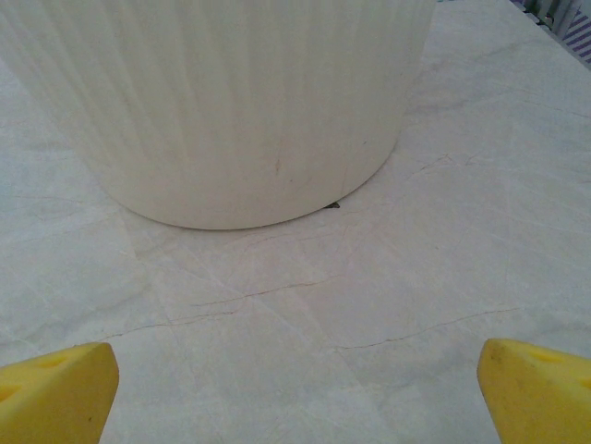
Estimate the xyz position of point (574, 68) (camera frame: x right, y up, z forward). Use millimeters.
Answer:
(220, 120, 279)

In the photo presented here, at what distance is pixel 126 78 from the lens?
0.372 feet

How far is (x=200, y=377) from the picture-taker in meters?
0.151

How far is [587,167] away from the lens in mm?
213

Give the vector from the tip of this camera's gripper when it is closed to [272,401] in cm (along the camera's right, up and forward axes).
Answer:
(-0.9, -3.6, 5.1)

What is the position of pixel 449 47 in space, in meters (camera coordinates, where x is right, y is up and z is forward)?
(0.137, 0.152, 0.312)

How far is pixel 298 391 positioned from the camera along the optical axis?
0.145 metres

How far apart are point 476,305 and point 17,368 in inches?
6.57

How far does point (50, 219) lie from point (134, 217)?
5.2 centimetres

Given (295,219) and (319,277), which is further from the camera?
(295,219)

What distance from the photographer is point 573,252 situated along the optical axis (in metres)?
0.178

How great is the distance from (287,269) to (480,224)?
106 millimetres

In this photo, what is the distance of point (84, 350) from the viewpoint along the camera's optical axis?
83mm

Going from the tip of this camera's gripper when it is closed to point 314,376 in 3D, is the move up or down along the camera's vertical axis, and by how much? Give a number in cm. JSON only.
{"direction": "down", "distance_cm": 2.8}

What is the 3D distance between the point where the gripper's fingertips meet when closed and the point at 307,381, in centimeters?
6.2

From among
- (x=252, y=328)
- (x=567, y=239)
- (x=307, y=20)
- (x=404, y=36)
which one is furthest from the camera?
(x=567, y=239)

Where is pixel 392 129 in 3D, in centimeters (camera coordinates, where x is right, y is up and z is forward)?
(5.5, 5.1, 19.7)

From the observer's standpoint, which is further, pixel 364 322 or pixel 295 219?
pixel 295 219

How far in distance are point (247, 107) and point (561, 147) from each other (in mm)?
209

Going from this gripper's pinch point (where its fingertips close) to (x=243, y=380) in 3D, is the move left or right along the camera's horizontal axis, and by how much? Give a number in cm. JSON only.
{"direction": "left", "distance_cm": 2.1}

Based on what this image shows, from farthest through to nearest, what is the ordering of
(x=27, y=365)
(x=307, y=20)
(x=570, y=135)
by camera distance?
(x=570, y=135), (x=307, y=20), (x=27, y=365)

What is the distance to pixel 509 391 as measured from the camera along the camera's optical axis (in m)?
0.081

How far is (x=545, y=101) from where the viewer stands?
25.6cm

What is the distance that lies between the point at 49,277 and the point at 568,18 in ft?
1.694

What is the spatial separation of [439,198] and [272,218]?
0.095 m

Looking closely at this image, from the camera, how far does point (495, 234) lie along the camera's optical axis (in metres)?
0.187

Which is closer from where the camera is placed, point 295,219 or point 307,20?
point 307,20
